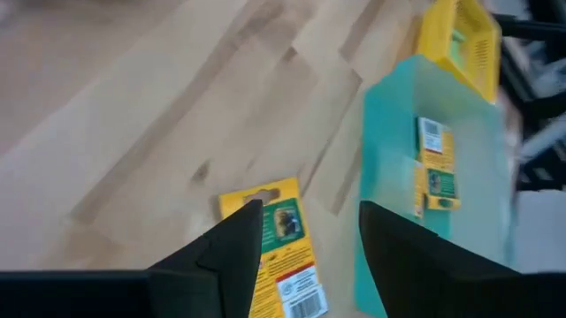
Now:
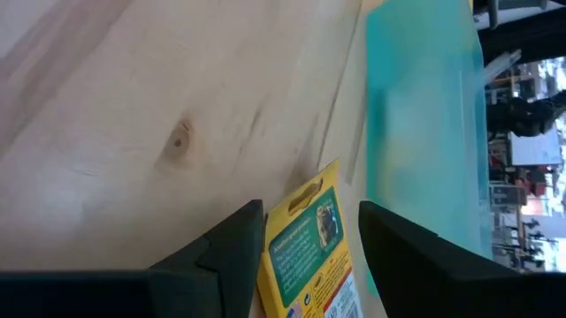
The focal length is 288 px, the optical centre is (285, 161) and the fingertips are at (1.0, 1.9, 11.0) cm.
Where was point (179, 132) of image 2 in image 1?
[201, 170]
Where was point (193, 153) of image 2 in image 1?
[207, 179]
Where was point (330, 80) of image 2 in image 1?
[316, 145]
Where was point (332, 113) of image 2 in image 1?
[319, 165]
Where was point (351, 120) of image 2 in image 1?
[340, 171]
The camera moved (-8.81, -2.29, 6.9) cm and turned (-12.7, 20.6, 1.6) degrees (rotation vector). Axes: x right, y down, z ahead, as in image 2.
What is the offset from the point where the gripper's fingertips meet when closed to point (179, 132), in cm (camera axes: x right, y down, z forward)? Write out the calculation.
Same point in image 1: (201, 170)
Lens distortion: small
With the camera's turn undone = (201, 170) rotated by (12.7, -20.6, -1.6) degrees = (65, 105)
Shift in x = 65 - 179 = -114 px
Pixels from centre = 65 - 285 = -220 px
Depth = (focal length · move right - pixels from centre · move ahead) / shift = (288 · (-8.81) - (-220) · 6.9) / (-114) = (-2537.28 - (-1518)) / (-114) = -1019.28 / (-114) = 8.9 cm
Right of the camera = (x - centre x) · depth / focal length = (179 - 285) · 8.9 / 288 = -3.3 cm
Down from the camera = (y - centre y) · depth / focal length = (132 - 161) · 8.9 / 288 = -0.9 cm
From the fingertips = (right, down, depth) - fingertips = (-3.3, -0.9, 8.9) - (1.0, 1.9, 11.0) = (-4.3, -2.8, -2.1) cm
Is that point where the fingertips would close? no
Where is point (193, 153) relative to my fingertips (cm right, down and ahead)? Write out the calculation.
Same point in image 1: (207, 179)
Lens distortion: small
With the camera's turn undone = (207, 179) rotated by (12.7, -20.6, -1.6) degrees = (75, 116)
Shift in x = 75 - 193 = -118 px
Pixels from centre = 75 - 285 = -210 px
Depth = (focal length · move right - pixels from centre · move ahead) / shift = (288 · (-8.81) - (-210) · 6.9) / (-118) = (-2537.28 - (-1449)) / (-118) = -1088.28 / (-118) = 9.2 cm
Right of the camera = (x - centre x) · depth / focal length = (193 - 285) · 9.2 / 288 = -2.9 cm
Down from the camera = (y - centre y) · depth / focal length = (153 - 161) · 9.2 / 288 = -0.3 cm
From the fingertips = (right, down, depth) - fingertips = (-2.9, -0.3, 9.2) - (1.0, 1.9, 11.0) = (-3.9, -2.2, -1.8) cm
Is that point where the fingertips would close? no
